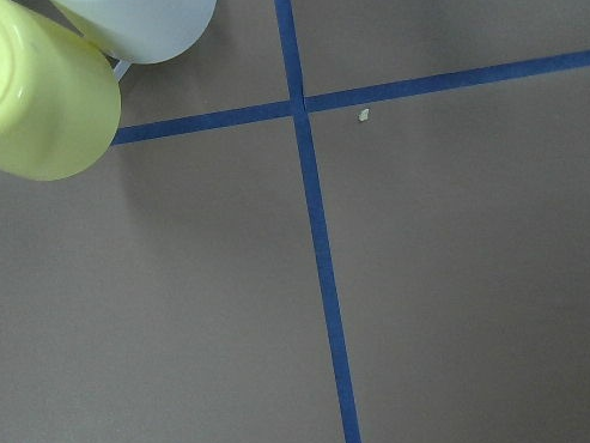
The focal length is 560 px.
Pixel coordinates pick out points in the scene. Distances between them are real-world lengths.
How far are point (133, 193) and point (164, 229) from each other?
3.0 cm

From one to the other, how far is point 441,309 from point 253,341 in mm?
121

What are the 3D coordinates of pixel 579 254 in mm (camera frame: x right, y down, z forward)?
(180, 21, 357)

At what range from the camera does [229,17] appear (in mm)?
348

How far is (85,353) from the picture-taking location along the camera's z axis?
13.89 inches

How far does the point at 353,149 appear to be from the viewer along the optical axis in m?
0.352

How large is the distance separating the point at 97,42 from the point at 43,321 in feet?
0.628

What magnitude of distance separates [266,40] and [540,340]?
0.843 ft

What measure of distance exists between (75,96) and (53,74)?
19mm

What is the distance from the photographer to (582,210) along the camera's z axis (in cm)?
35.6

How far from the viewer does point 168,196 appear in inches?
13.81

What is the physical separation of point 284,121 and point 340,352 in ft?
0.495

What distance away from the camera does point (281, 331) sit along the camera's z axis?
1.164 ft

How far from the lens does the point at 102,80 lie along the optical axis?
0.830 ft

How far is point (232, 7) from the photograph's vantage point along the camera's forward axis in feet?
1.142

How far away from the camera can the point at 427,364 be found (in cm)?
35.7

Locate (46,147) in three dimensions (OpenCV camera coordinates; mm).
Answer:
(-102, -30, 226)

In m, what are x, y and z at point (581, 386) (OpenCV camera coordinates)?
(0.183, 0.105, 0.359)
